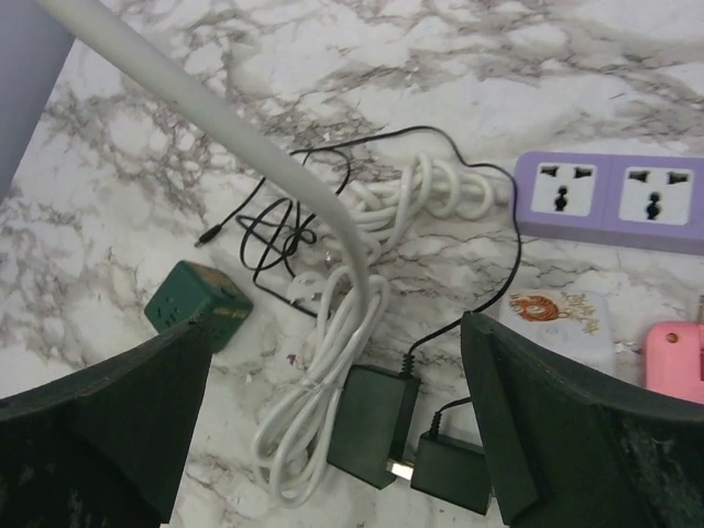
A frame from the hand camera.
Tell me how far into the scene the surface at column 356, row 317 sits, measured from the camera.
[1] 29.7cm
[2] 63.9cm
[1] 29.7cm

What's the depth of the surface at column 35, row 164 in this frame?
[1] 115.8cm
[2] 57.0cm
[2] 57.0cm

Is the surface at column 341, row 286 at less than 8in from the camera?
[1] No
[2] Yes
[1] No

